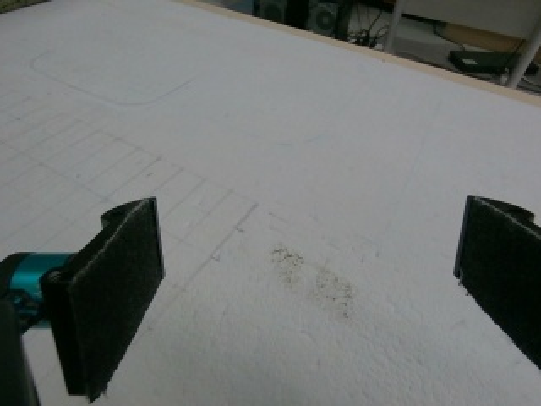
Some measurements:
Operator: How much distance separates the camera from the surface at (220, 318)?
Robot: 0.171 metres
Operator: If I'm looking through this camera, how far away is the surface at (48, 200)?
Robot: 0.215 metres
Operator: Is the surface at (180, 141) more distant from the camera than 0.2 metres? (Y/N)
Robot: Y
